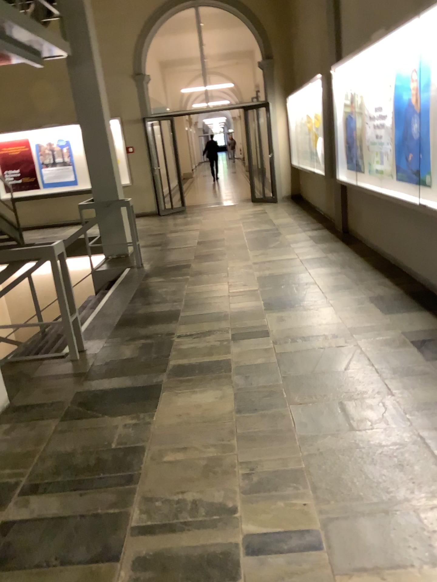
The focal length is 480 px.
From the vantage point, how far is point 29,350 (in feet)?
13.2

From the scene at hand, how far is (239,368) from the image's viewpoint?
10.6 ft

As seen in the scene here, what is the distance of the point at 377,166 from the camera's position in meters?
4.90

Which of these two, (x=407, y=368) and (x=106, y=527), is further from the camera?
(x=407, y=368)

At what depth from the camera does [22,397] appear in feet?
10.4

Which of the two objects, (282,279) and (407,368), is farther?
(282,279)

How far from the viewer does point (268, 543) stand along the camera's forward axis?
1.80 metres

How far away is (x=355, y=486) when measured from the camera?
2.04m

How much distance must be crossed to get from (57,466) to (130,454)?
37 cm

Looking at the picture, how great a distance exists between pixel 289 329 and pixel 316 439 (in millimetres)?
1416

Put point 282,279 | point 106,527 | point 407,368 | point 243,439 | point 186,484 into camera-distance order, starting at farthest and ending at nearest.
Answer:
point 282,279 → point 407,368 → point 243,439 → point 186,484 → point 106,527

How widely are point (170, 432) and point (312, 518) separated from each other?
948mm

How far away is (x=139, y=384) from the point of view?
3.18m

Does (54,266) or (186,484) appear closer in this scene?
(186,484)

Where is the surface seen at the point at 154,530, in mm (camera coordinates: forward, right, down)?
(1930, -258, 963)

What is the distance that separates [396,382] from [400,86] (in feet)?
9.00

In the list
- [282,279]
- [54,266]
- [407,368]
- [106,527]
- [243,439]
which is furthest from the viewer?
[282,279]

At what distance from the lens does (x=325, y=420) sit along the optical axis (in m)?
2.52

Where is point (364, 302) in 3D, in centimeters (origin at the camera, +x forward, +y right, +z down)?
(414, 124, 11)

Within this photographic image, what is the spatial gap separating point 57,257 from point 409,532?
279cm

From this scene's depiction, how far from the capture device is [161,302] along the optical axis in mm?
4754

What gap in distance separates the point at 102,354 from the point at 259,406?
151 cm

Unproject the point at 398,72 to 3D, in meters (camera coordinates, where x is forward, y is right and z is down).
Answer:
(4.18, 1.55, -1.88)
